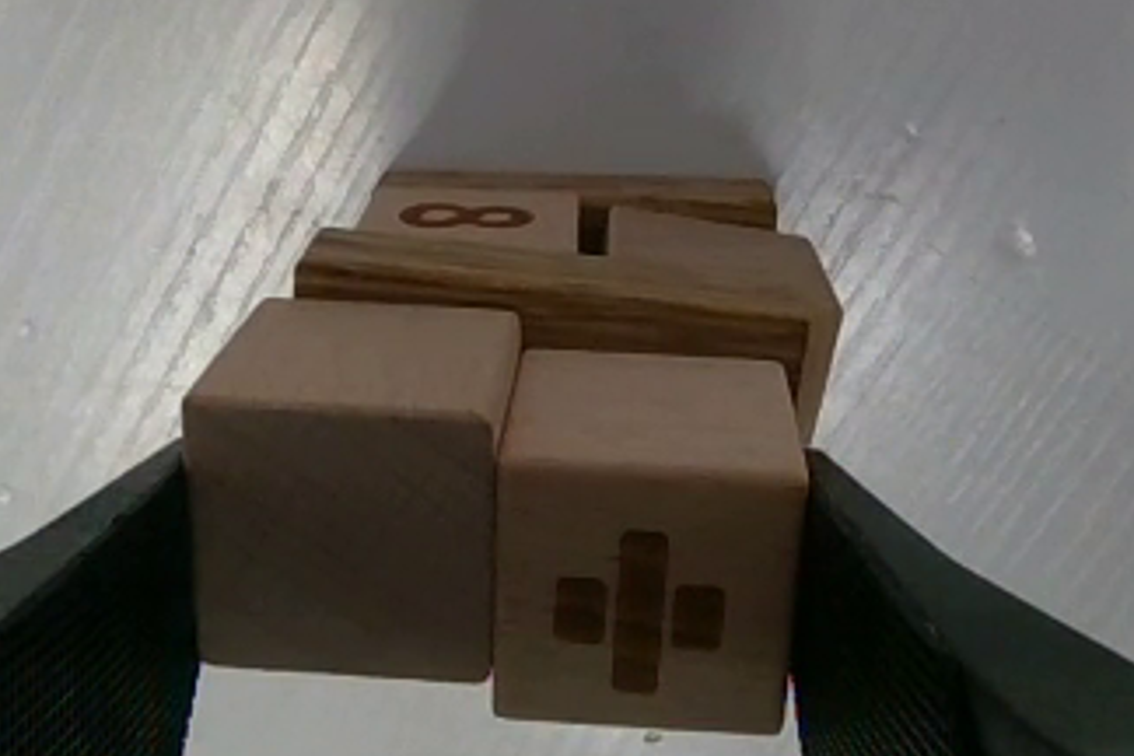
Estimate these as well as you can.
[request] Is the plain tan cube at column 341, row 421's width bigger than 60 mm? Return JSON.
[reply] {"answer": false}
